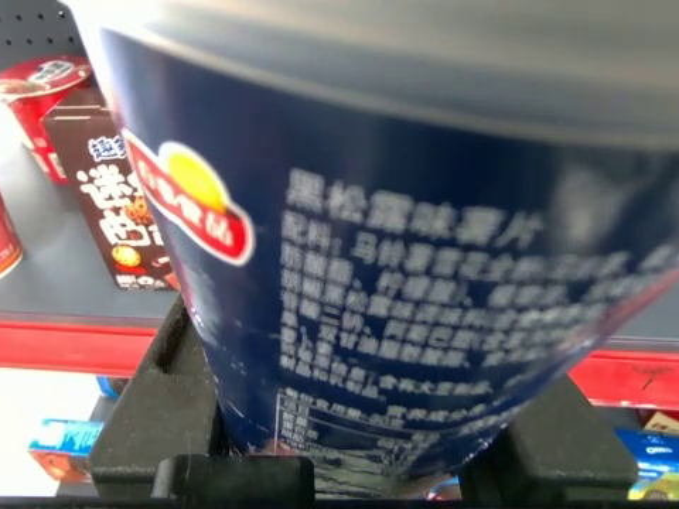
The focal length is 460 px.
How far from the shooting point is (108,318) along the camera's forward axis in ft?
1.09

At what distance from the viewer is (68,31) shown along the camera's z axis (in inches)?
18.13

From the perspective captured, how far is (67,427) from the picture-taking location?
0.57m

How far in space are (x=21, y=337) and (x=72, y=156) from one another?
16.0cm

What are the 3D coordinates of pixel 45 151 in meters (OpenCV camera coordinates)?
(-0.290, -0.102, 0.427)

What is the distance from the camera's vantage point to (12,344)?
0.33 m

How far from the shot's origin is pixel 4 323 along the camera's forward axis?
12.88 inches

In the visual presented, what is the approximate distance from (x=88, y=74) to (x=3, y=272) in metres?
0.20

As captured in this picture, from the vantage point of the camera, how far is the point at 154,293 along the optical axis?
1.149ft

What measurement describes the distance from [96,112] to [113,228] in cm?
8.4

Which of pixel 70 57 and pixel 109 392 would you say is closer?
pixel 70 57

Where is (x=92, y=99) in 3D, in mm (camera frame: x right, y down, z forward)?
(-152, -95, 269)

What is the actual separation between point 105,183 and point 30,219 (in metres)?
0.20

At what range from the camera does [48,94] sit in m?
0.39

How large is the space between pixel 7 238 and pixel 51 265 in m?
0.04

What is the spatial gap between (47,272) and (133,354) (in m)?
0.11

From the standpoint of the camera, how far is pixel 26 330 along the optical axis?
0.33 meters

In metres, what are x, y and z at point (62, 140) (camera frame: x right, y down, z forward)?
(-0.169, -0.069, 0.264)

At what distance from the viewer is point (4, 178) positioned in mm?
464
